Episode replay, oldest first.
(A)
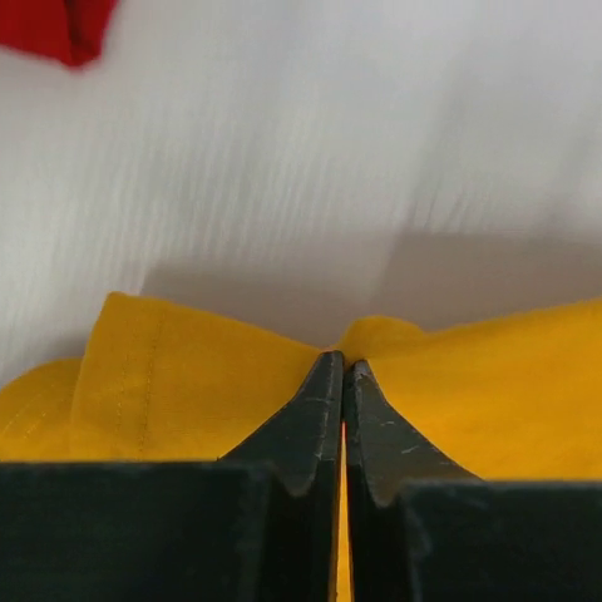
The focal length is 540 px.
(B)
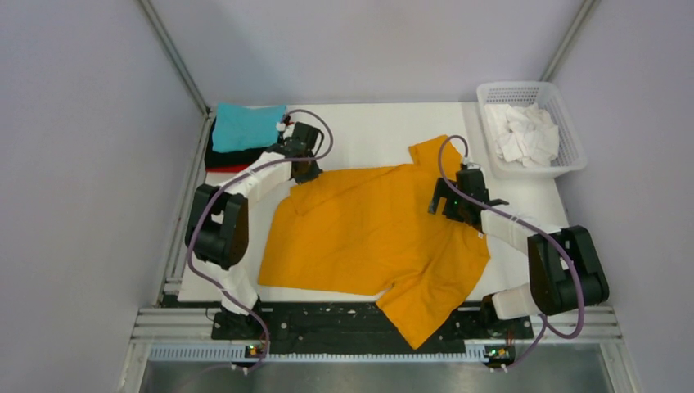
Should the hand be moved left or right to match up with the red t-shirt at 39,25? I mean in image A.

left

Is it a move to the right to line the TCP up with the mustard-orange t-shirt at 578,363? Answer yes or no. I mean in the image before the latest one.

yes

